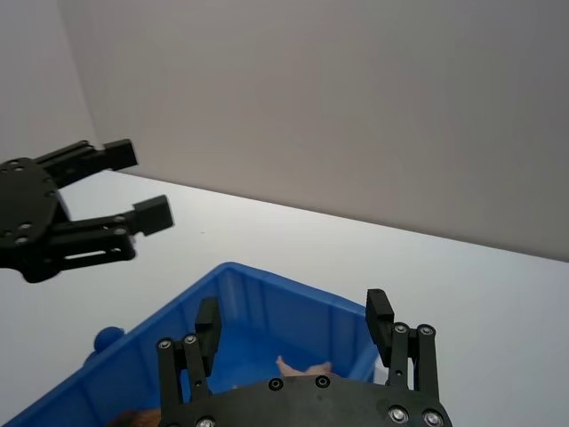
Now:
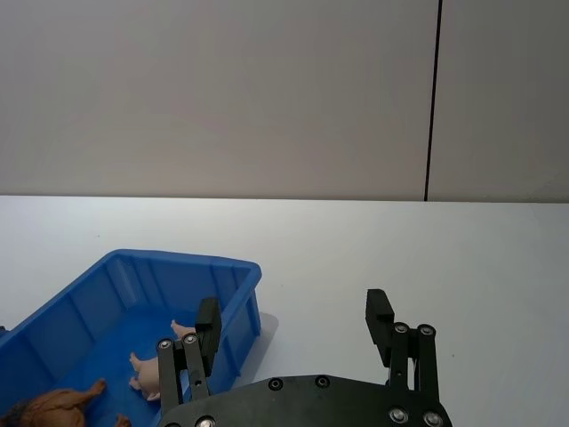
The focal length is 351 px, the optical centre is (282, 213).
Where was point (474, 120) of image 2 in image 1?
out of view
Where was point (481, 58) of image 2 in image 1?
out of view
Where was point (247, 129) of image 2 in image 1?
[373, 146]
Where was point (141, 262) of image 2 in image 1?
[253, 281]
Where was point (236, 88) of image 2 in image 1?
[370, 101]
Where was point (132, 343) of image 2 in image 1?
[231, 366]
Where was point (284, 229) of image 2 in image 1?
[399, 266]
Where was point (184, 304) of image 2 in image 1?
[288, 335]
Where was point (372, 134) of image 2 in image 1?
[528, 175]
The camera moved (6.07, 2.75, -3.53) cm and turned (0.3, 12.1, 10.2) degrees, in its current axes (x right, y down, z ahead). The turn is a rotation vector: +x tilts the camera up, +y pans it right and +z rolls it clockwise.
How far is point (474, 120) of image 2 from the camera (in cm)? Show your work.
Match in image 1: out of view, so can't triangulate
Depth: about 46.7 cm
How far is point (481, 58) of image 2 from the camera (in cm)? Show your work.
Match in image 1: out of view, so can't triangulate
Depth: about 43.1 cm
